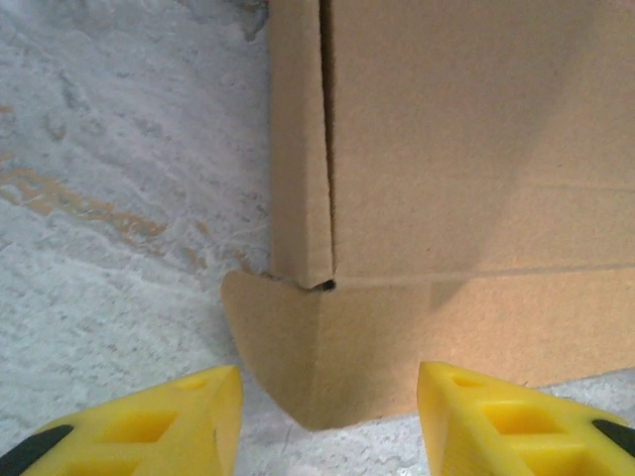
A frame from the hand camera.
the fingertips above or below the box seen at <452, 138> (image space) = below
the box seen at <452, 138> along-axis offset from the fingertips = 36 millimetres
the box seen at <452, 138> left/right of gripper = right
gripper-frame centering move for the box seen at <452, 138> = right by 33 millimetres, up by 51 millimetres
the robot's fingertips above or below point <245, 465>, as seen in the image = above
